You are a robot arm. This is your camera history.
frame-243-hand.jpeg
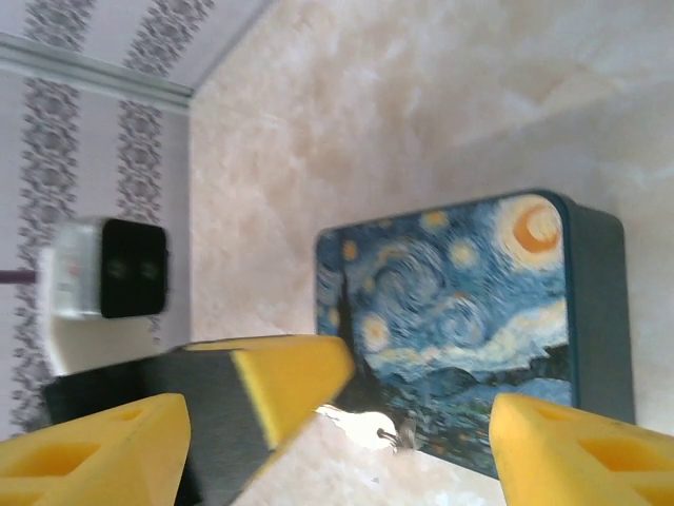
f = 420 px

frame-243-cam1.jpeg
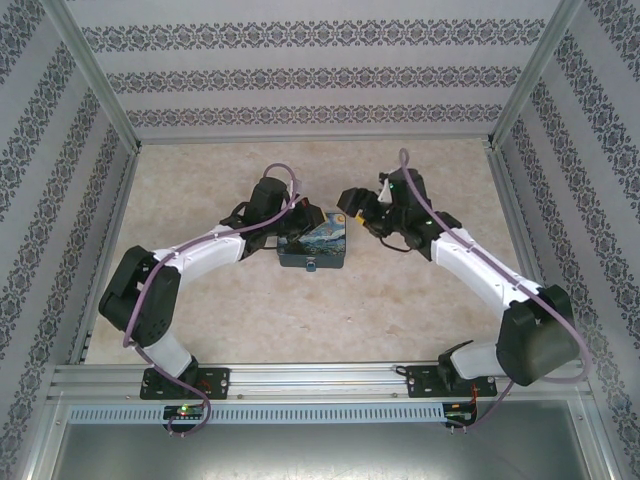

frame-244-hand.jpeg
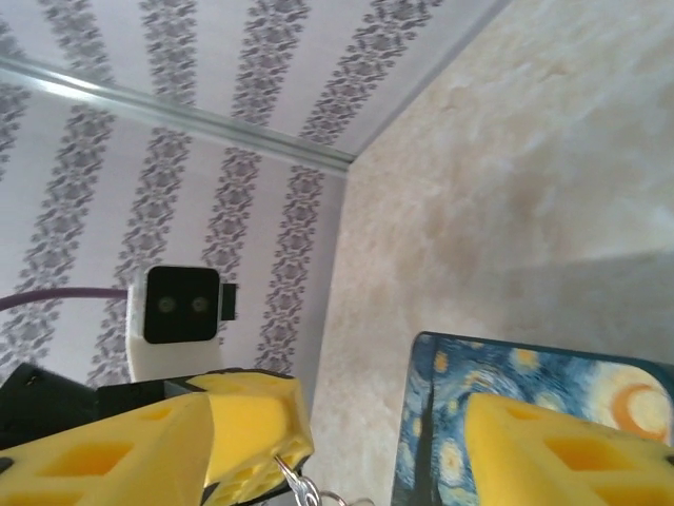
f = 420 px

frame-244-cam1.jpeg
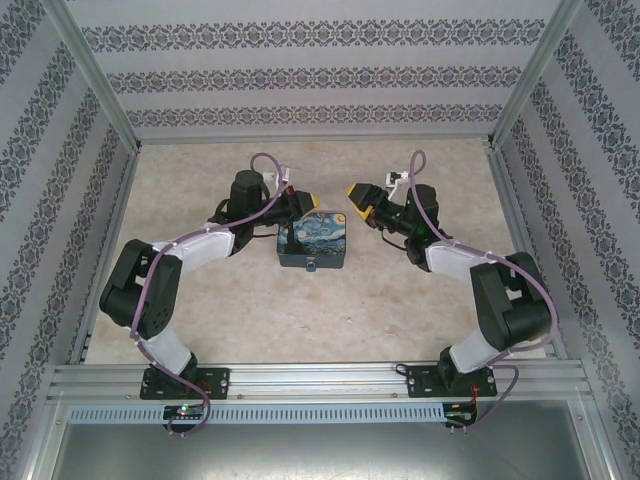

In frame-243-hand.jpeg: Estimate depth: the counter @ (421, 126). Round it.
0.32 m.

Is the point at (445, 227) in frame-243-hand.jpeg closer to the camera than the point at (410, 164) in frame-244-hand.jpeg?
Yep.

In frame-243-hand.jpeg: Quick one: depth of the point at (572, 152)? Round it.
0.24 m.

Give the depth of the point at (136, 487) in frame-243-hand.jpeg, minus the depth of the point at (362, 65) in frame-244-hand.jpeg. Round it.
-0.51 m.

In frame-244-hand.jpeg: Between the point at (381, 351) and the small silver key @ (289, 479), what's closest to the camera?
The small silver key @ (289, 479).

